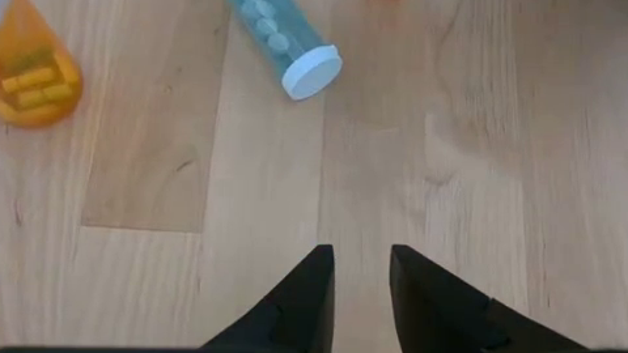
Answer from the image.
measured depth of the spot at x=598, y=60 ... 8.5 inches.
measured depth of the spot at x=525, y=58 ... 8.3 inches.
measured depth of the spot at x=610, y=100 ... 8.3 inches.
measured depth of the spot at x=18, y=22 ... 5.3 inches.
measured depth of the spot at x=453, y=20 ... 8.4 inches.
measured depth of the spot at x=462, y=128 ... 7.8 inches.
